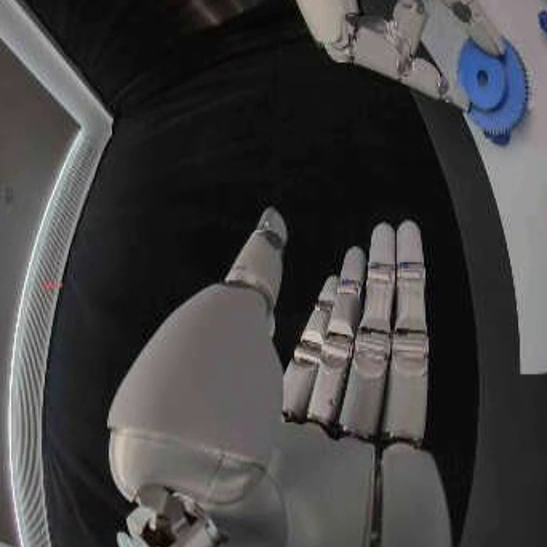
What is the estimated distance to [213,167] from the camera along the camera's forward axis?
2.713ft

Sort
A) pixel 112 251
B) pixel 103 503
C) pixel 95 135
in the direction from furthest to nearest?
pixel 95 135
pixel 112 251
pixel 103 503

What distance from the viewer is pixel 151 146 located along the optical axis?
1.035 meters

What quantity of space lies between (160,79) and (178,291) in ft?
4.352

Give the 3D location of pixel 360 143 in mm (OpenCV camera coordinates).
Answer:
(309, -369, 688)

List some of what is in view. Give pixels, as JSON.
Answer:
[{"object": "gear", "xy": [490, 75]}]

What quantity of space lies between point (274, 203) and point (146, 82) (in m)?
1.360

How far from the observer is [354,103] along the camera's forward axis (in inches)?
29.90

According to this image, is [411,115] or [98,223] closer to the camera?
[411,115]

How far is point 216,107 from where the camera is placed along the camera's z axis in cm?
97.7

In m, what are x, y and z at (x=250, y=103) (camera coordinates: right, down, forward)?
(-0.099, -0.650, 0.915)

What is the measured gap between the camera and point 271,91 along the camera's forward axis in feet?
2.975

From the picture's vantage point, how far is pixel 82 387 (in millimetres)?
646

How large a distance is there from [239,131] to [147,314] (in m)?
0.700

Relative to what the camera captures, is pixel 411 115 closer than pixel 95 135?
Yes

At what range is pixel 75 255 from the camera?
3.076 feet

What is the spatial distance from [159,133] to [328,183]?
3.312 feet

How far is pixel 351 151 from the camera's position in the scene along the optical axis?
68.6cm
